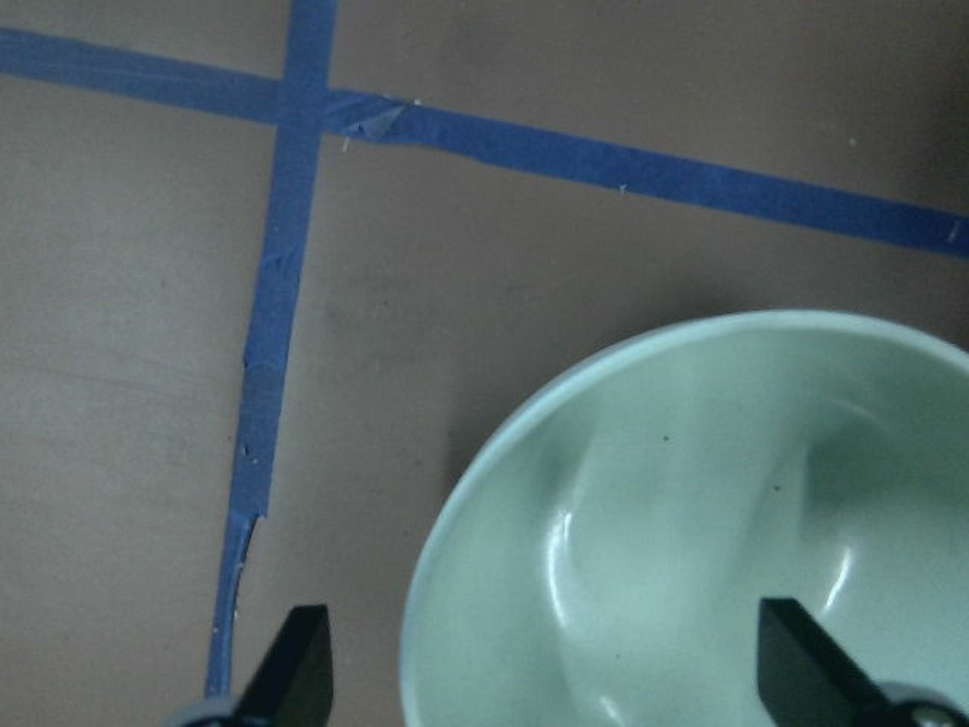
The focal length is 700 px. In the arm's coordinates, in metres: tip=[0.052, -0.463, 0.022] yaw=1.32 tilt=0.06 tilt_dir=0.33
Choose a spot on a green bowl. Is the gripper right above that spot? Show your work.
Green bowl: pixel (721, 462)
Spot straight below the gripper: (532, 581)
Gap right in the picture ≈ 0.050 m
Gap up in the picture ≈ 0.028 m
Picture right, in the arm's axes = (cos(yaw), sin(yaw)) = (cos(1.32), sin(1.32)) = (0.248, 0.969)
Picture up, in the arm's axes = (-sin(yaw), cos(yaw)) = (-0.969, 0.248)
Move = gap right * picture right + gap up * picture up = 0.050 * (0.248, 0.969) + 0.028 * (-0.969, 0.248) = (-0.015, 0.055) m
New position = tip + move = (0.052, -0.463) + (-0.015, 0.055) = (0.037, -0.408) m
Length of the move = sqrt((-0.015)^2 + 0.055^2) = 0.057 m
Lined up (within 0.02 m)? 0.057 >= 0.02, so no
